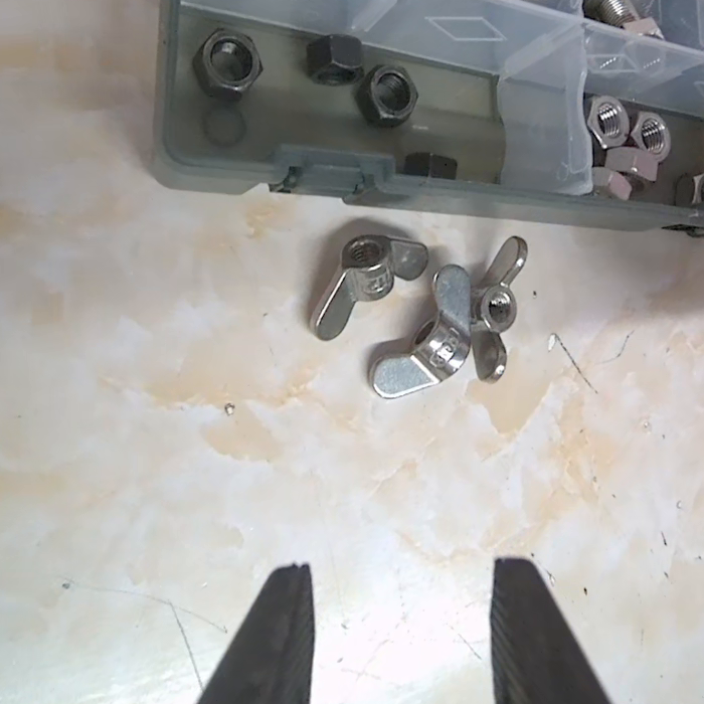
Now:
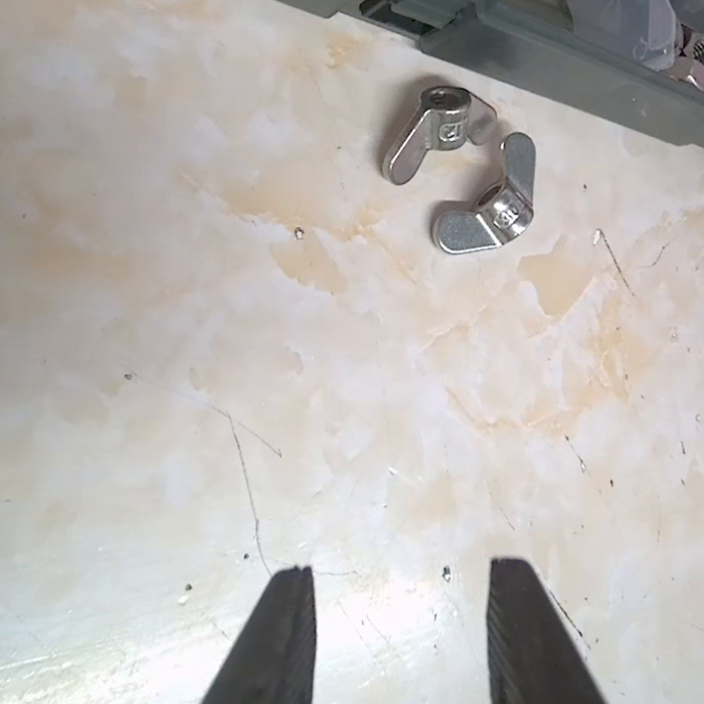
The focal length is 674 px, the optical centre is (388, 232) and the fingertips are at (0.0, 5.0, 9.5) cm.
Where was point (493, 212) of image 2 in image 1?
[429, 351]
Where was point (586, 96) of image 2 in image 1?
[519, 215]
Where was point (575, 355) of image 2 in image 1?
[536, 468]
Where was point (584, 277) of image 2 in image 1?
[540, 386]
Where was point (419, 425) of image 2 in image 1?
[371, 573]
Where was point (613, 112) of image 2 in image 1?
[554, 218]
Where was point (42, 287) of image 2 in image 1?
out of view
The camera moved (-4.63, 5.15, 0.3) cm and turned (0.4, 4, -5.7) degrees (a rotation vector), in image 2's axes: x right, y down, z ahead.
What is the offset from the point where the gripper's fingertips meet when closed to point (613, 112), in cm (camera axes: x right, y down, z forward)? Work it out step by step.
Same point in image 1: (554, 218)
Lens distortion: small
Corrected for the turn = (554, 218) rotated by (-0.4, -4, 5.7) degrees = (505, 237)
Parallax in y = 237 - 112 = 125 px
Pixels from centre = 237 - 232 = 5 px
Depth = (focal length * move down - pixels from centre * move ahead) / parallax = (674 * 5.15 - 5 * 0.3) / 125 = (3471.1 - 1.5) / 125 = 3469.6 / 125 = 27.8 cm
Right of the camera: about 9.3 cm
Down from the camera: about -4.6 cm
Offset = (right, down, depth) - fingertips = (9.3, -4.6, 27.8) - (0.0, 5.0, 9.5) = (9.3, -9.6, 18.3) cm
Would the fingertips close on that exact spot? no
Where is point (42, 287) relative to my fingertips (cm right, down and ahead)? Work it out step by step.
Same point in image 1: out of view, so can't triangulate
Depth by eye: about 18.1 cm
Right of the camera = (x - centre x) * depth / focal length = (42 - 388) * 18.1 / 674 = -9.3 cm
Down from the camera = (y - centre y) * depth / focal length = (287 - 232) * 18.1 / 674 = 1.5 cm
Offset = (right, down, depth) - fingertips = (-9.3, 1.5, 18.1) - (0.0, 5.0, 9.5) = (-9.3, -3.5, 8.6) cm
Would the fingertips close on that exact spot? no
